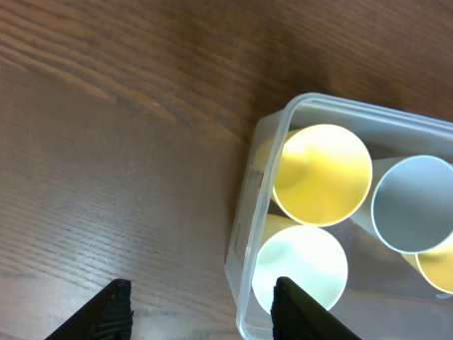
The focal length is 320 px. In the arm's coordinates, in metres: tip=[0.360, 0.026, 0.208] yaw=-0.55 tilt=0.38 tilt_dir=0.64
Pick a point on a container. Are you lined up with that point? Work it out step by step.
Container: pixel (416, 322)
Going straight down, the gripper lands at: (160, 190)
Error right in the picture ~ 0.291 m
Error up in the picture ~ -0.157 m
Picture right, in the arm's axes = (cos(yaw), sin(yaw)) = (cos(-0.55), sin(-0.55)) = (0.853, -0.523)
Picture up, in the arm's axes = (-sin(yaw), cos(yaw)) = (0.523, 0.853)
Move = error right * picture right + error up * picture up = 0.291 * (0.853, -0.523) + (-0.157) * (0.523, 0.853) = (0.166, -0.286) m
New position = tip + move = (0.360, 0.026) + (0.166, -0.286) = (0.526, -0.260) m
Length of the move = sqrt(0.166**2 + (-0.286)**2) = 0.331 m
Lined up (within 0.02 m)? 0.331 >= 0.02, so no
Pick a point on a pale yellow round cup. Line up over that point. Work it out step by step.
Pale yellow round cup: pixel (324, 178)
Going straight down, the gripper lands at: (160, 190)
Error right in the picture ~ 0.141 m
Error up in the picture ~ 0.015 m
Picture right, in the arm's axes = (cos(yaw), sin(yaw)) = (cos(-0.55), sin(-0.55)) = (0.853, -0.523)
Picture up, in the arm's axes = (-sin(yaw), cos(yaw)) = (0.523, 0.853)
Move = error right * picture right + error up * picture up = 0.141 * (0.853, -0.523) + 0.015 * (0.523, 0.853) = (0.128, -0.061) m
New position = tip + move = (0.360, 0.026) + (0.128, -0.061) = (0.488, -0.035) m
Length of the move = sqrt(0.128**2 + (-0.061)**2) = 0.142 m
Lined up already (within 0.02 m)? 0.142 >= 0.02, so no
